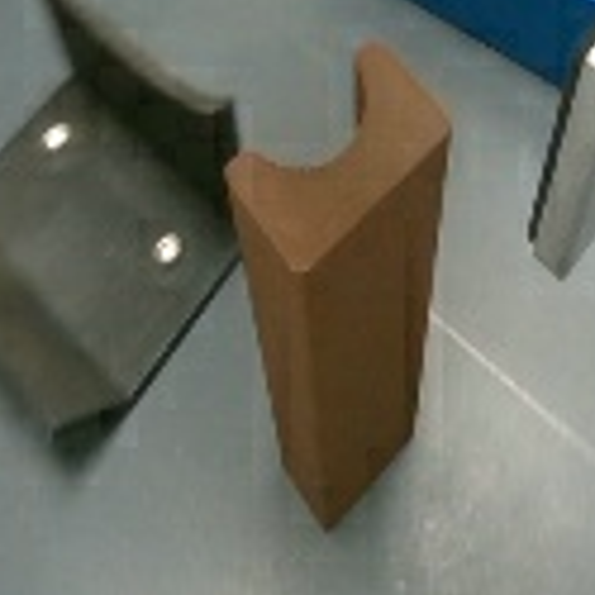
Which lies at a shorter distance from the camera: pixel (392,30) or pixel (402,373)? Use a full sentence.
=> Of pixel (392,30) and pixel (402,373), nearest the camera position is pixel (402,373).
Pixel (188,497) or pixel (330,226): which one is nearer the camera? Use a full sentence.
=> In this photo, of pixel (188,497) and pixel (330,226), the one closer to the camera is pixel (330,226).
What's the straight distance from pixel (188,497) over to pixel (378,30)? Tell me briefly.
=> Pixel (188,497) and pixel (378,30) are 19.9 cm apart.
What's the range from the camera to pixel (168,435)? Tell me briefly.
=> Pixel (168,435) sits 31.0 cm from the camera.
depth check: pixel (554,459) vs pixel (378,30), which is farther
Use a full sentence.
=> Between pixel (554,459) and pixel (378,30), the one lying at greater depth is pixel (378,30).
